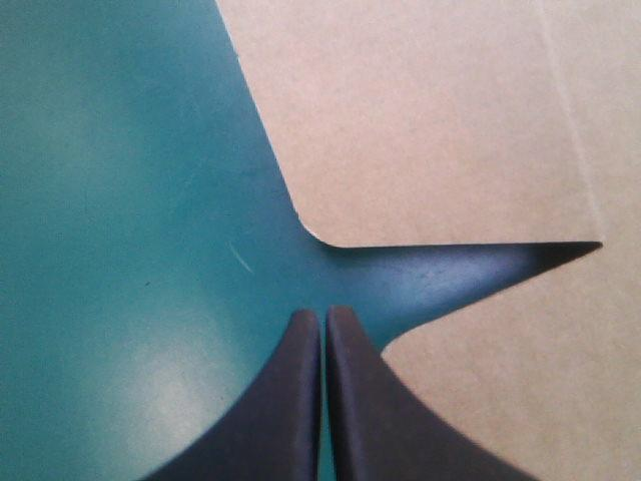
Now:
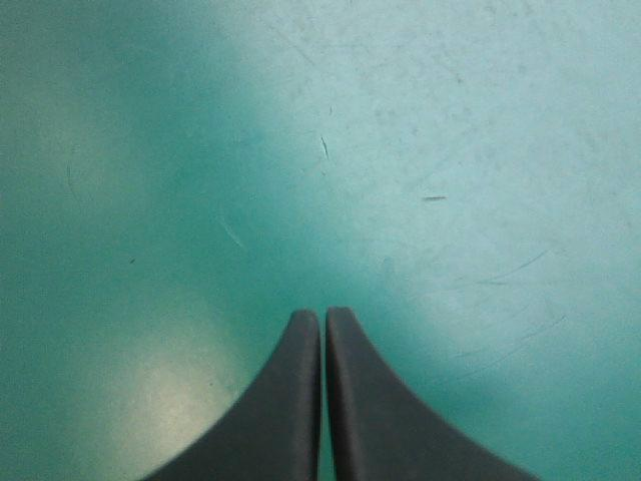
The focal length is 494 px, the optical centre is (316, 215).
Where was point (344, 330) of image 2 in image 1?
on the gripper
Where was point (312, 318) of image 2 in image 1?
on the gripper
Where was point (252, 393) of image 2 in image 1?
on the gripper
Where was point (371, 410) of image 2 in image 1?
on the gripper
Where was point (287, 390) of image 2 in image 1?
on the gripper
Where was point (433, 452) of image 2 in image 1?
on the gripper
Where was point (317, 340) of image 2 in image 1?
on the gripper
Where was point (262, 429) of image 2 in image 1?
on the gripper
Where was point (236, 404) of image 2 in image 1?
on the gripper
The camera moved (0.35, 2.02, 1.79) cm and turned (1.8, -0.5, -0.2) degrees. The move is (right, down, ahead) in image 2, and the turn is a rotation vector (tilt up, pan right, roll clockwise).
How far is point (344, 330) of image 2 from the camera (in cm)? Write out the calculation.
Match in image 1: it moves with the camera, so can't triangulate
Estimated depth ≈ 10.2 cm
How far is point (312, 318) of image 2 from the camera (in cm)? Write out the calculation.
Match in image 1: it moves with the camera, so can't triangulate
Estimated depth ≈ 11.0 cm
